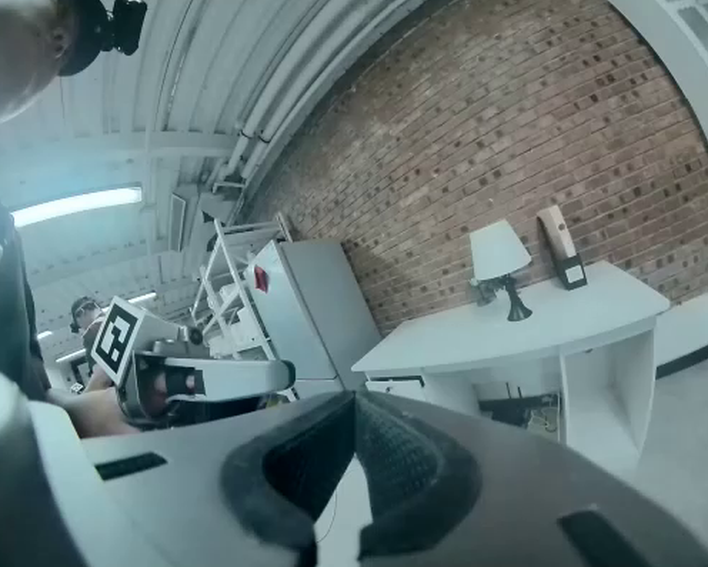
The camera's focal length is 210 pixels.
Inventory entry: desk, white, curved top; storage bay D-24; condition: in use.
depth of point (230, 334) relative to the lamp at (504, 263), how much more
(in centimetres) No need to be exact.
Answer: 136 cm
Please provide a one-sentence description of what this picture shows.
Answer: The picture is a tilted wide-angle view of an indoor space, with gripper jaws in the foreground, a white desk bearing a lamp and an upright holder against a brick wall, a tall pale cabinet or refrigerator beside shelving, and people at the left.
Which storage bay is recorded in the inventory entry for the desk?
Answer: Storage bay D-24.
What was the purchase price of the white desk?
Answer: The price of the desk cannot be determined from the photo.
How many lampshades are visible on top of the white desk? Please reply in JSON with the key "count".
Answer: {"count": 1}
